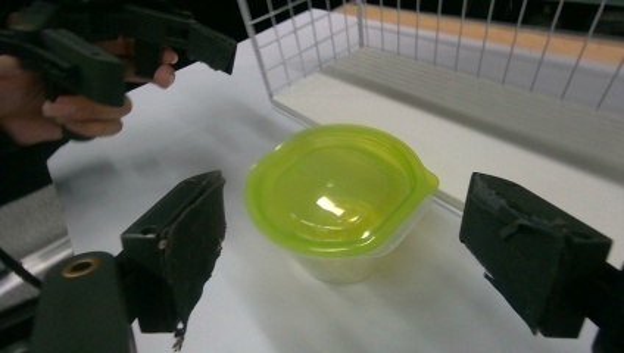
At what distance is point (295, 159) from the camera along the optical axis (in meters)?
0.209

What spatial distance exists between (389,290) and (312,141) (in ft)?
0.349

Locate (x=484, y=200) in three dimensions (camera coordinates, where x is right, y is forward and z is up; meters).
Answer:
(0.046, 0.084, -0.006)

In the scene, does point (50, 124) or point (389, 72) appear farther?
point (389, 72)

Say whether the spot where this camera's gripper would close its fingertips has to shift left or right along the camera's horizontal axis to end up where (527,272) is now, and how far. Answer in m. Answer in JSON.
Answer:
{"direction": "right", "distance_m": 0.039}

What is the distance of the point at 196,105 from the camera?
1.366ft

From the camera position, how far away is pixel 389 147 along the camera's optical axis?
0.197 meters

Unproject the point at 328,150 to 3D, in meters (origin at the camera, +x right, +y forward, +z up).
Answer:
(0.011, 0.210, 0.017)

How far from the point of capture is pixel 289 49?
1.630 ft

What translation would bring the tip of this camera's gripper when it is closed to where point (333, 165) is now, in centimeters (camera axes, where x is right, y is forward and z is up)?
(0.5, 8.8, 1.3)

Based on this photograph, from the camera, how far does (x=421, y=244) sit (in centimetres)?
21.5

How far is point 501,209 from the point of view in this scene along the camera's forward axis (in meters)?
0.077

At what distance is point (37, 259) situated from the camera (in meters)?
1.181

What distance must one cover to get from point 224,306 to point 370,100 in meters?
0.233

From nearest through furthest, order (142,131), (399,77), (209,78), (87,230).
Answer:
(87,230), (399,77), (142,131), (209,78)

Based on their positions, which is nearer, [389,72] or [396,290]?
[396,290]

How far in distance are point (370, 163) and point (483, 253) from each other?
11.3cm

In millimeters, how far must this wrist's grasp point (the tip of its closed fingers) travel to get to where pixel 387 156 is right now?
92

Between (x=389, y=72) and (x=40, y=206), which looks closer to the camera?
(x=389, y=72)

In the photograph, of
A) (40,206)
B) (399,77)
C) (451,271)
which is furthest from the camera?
(40,206)

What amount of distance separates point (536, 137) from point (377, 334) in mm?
196

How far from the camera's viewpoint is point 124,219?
28.4 centimetres

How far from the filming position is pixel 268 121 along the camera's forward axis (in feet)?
1.174

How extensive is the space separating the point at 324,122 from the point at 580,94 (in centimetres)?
23.0

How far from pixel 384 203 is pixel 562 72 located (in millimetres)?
282

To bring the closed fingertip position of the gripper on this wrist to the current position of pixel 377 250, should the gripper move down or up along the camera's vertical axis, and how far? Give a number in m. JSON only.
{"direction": "down", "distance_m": 0.029}

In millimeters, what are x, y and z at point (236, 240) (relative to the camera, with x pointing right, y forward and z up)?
(-58, 245, -49)
